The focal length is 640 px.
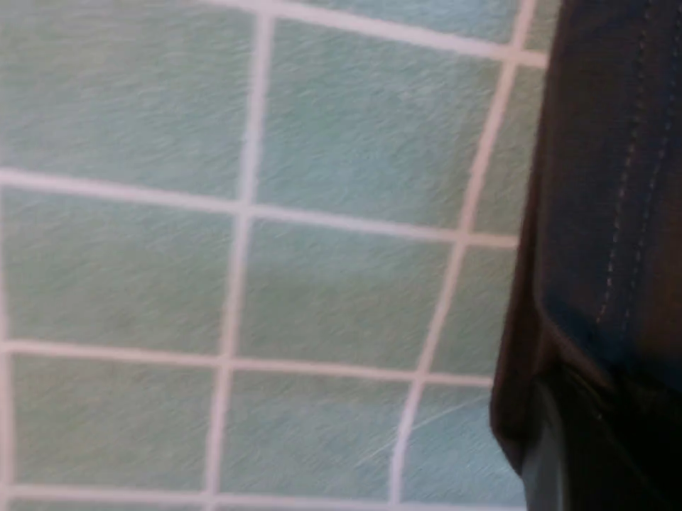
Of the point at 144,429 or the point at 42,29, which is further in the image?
the point at 144,429

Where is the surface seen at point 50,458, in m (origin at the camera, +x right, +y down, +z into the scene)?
(-0.072, 0.051, 0.161)

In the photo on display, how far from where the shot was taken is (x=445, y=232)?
0.494ft

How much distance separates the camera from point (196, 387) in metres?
0.16

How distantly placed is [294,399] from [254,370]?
0.01 metres

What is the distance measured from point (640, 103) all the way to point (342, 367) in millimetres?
91

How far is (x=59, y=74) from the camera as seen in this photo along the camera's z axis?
0.412ft

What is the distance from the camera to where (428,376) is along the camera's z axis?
167mm

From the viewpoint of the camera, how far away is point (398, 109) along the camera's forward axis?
0.449 feet

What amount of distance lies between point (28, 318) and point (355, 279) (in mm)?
74

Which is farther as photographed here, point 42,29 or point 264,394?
point 264,394

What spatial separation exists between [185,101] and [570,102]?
8.0cm

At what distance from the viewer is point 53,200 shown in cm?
13.5

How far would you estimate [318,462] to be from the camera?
0.17m

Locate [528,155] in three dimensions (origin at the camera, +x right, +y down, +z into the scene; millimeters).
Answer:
(43, -23, 147)

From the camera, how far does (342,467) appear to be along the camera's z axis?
17.6 cm

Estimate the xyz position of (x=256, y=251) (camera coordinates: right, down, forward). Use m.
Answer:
(-0.019, -0.001, 0.146)

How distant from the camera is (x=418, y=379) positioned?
6.57 inches

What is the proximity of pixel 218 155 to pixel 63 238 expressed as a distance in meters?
0.04

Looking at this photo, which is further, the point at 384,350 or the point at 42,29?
the point at 384,350

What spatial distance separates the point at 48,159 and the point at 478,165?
0.09 meters
